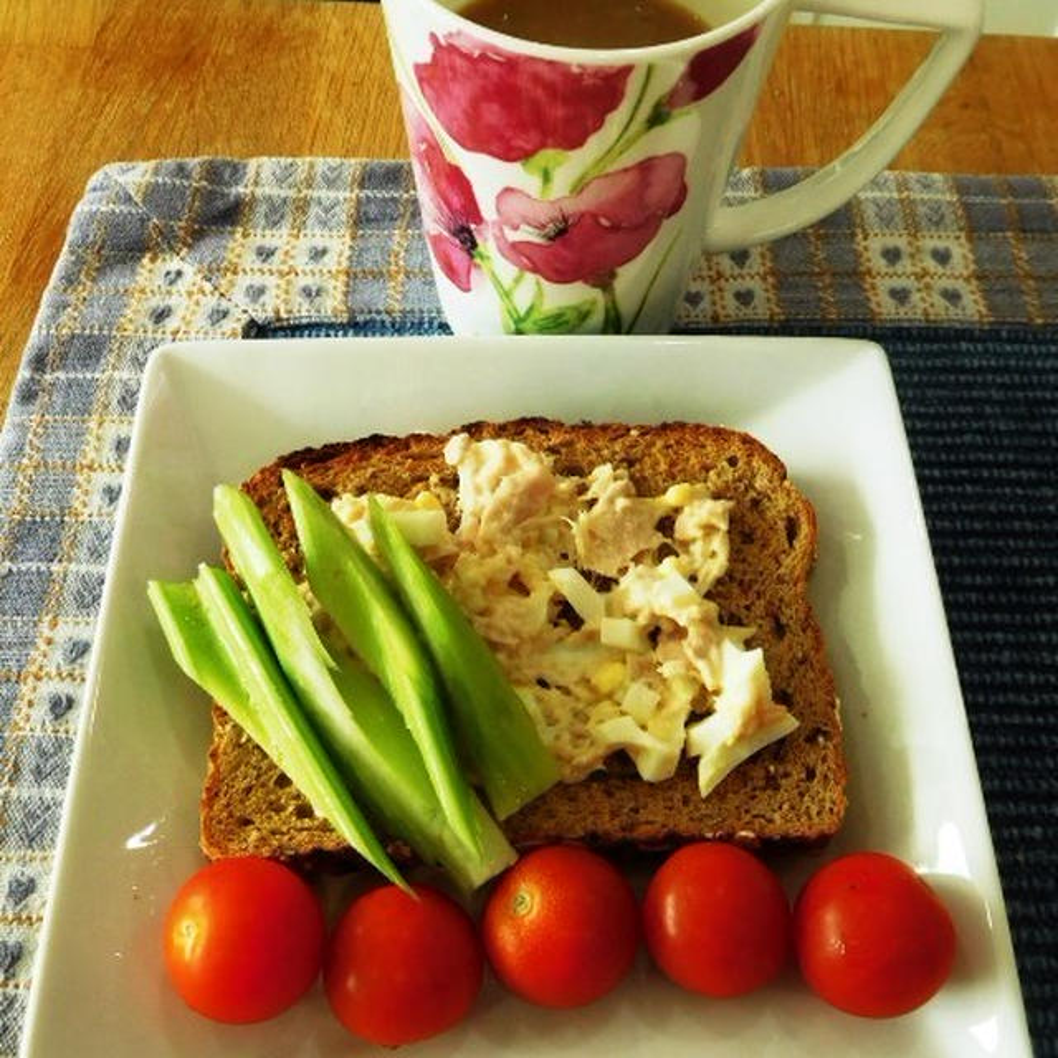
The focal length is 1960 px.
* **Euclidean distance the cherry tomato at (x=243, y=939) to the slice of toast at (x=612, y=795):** 0.072 metres
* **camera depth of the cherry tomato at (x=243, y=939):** 0.324 metres
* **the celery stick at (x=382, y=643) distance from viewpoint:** 0.348 metres
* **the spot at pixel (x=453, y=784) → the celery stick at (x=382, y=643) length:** 0.030 metres
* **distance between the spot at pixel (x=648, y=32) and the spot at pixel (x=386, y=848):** 0.155 metres
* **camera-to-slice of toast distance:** 0.354 metres
